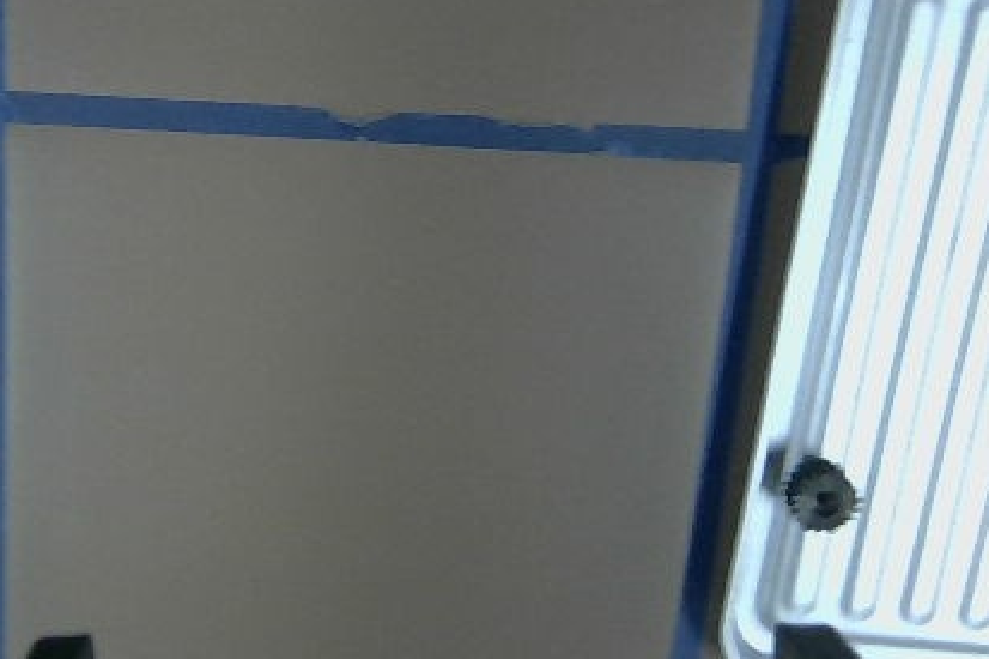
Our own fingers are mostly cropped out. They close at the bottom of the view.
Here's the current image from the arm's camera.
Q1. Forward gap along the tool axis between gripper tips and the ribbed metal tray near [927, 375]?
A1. approx. 20.1 centimetres

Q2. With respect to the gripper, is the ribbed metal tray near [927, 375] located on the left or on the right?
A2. right

